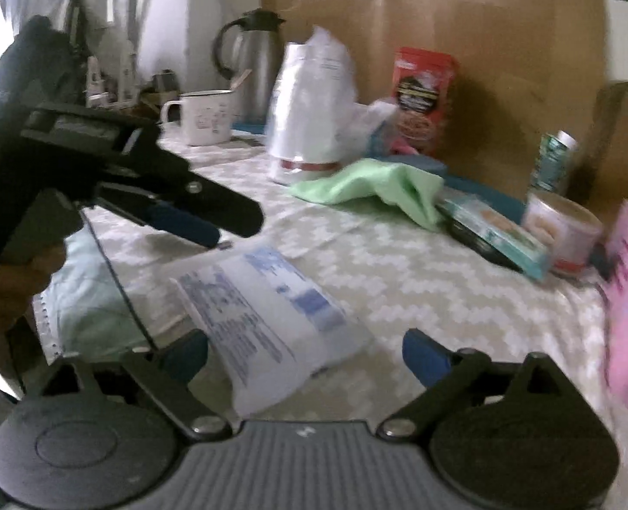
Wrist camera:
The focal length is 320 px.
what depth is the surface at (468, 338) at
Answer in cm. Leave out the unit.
16.8
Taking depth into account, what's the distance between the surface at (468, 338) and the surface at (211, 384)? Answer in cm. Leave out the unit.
14.1
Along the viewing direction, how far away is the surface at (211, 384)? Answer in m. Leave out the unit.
0.136
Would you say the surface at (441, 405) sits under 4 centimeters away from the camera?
no
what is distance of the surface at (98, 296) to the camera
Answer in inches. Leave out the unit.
6.9
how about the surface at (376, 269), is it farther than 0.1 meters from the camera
yes
